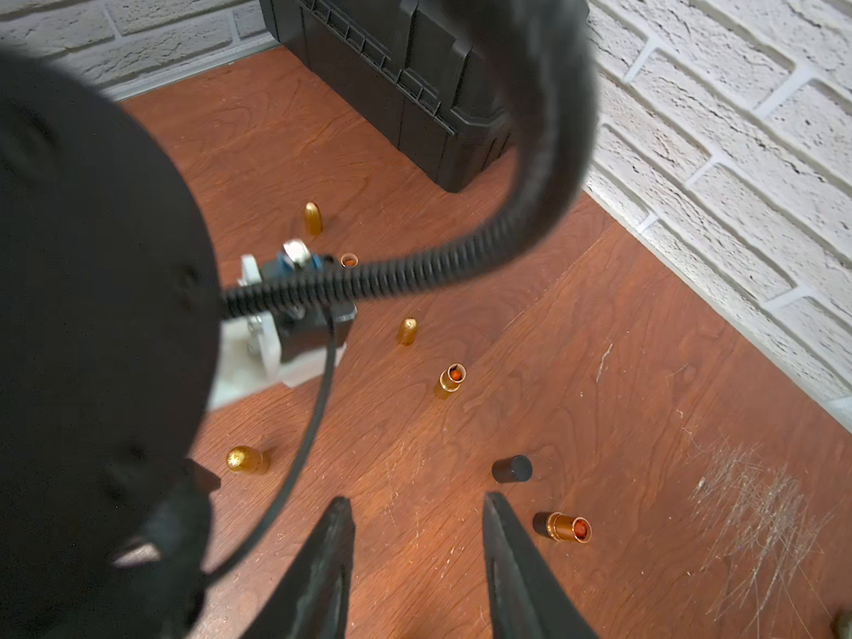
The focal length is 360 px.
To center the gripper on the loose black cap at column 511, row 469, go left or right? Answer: right
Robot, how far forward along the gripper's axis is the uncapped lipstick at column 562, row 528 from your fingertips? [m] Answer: about 0.126 meters
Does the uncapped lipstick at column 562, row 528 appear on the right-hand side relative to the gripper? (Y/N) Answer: Y
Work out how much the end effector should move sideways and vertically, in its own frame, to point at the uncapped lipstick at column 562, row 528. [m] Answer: 0.110 meters to the right / 0.187 meters down
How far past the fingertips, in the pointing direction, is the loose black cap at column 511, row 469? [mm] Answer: about 156 millimeters
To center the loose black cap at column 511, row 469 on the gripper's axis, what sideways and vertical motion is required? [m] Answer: 0.073 meters to the right / 0.161 meters down
